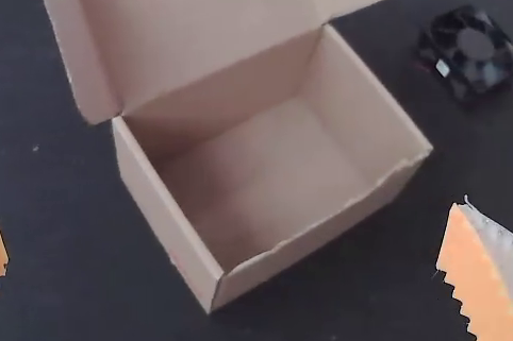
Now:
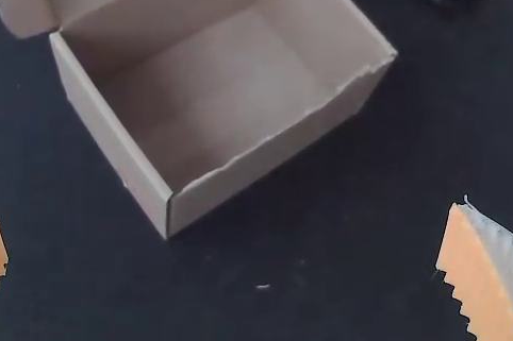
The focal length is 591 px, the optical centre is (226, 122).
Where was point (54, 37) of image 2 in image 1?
[117, 121]
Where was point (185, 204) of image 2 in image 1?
[233, 283]
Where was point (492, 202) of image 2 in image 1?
hidden
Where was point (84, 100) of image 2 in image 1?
[141, 181]
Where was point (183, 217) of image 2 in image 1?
[228, 294]
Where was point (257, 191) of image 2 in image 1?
[296, 273]
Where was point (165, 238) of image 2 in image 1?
[208, 313]
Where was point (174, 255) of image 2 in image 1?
[216, 328]
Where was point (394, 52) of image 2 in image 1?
[430, 147]
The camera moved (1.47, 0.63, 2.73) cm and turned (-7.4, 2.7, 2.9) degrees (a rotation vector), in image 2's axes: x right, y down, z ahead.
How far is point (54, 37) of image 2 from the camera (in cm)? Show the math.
Same point in image 1: (117, 121)
Lens distortion: too large to triangulate
Estimated depth ≈ 33.3 cm
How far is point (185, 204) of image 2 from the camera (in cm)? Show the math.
Same point in image 1: (233, 283)
Lens distortion: too large to triangulate
Estimated depth ≈ 32.8 cm
